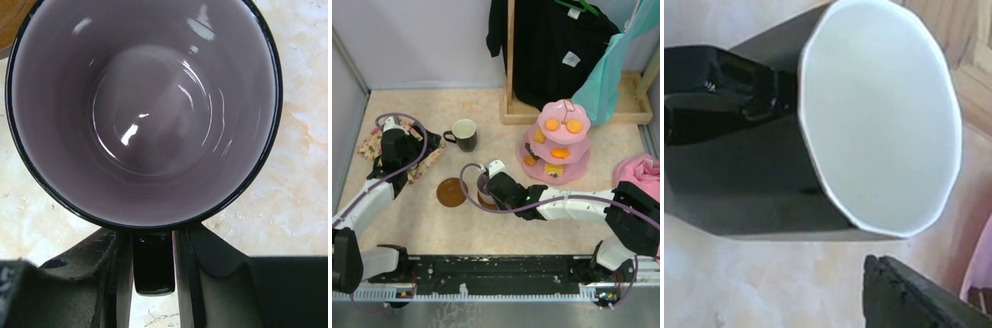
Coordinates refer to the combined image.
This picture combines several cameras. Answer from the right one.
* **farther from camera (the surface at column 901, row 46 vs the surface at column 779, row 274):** the surface at column 779, row 274
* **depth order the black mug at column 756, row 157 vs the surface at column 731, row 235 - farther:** the surface at column 731, row 235
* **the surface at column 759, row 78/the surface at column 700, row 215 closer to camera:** the surface at column 759, row 78
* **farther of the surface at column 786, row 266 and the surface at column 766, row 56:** the surface at column 786, row 266
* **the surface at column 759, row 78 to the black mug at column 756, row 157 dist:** 2.9 cm
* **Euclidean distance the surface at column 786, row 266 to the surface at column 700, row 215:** 9.0 cm
